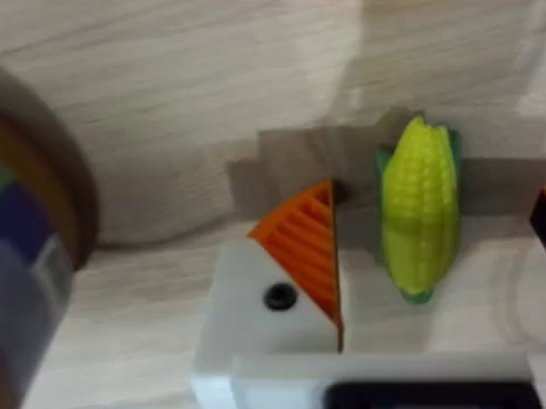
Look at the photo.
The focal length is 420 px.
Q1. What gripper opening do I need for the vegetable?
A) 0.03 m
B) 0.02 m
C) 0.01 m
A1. A)

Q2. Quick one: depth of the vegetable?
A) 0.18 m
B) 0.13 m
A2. A)

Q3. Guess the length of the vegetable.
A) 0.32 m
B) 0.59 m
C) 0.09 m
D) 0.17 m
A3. C)

